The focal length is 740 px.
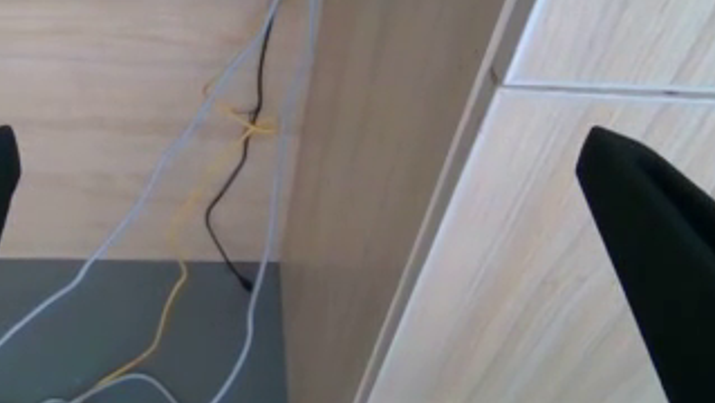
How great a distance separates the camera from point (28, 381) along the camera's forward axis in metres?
1.091

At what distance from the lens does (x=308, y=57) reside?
97.8cm

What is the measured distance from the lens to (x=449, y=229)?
49.9 centimetres

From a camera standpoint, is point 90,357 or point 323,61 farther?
point 90,357

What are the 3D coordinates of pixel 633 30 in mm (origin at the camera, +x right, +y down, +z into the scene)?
(131, -83, 395)

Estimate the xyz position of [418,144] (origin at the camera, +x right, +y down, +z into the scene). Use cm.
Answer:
(3.9, -3.7, 53.1)

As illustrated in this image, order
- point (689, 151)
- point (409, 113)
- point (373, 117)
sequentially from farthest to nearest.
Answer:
point (373, 117) → point (409, 113) → point (689, 151)

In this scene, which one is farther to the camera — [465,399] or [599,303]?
[465,399]

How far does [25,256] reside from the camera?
121.9 centimetres

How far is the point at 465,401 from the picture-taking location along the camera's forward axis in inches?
26.77

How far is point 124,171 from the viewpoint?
3.618 feet

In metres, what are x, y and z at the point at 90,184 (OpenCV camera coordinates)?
(-0.403, -0.022, 1.116)

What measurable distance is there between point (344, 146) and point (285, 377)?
1.709ft

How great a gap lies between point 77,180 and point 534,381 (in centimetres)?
73.6

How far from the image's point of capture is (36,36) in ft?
3.012

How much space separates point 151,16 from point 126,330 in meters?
0.509

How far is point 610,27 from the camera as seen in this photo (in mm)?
391

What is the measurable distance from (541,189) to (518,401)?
27.6 centimetres

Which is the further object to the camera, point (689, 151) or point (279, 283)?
point (279, 283)

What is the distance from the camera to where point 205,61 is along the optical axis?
974 millimetres

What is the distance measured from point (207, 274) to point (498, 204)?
2.757 feet

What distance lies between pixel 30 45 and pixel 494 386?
0.683 meters

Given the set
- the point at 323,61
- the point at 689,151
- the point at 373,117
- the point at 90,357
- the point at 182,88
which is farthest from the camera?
the point at 90,357
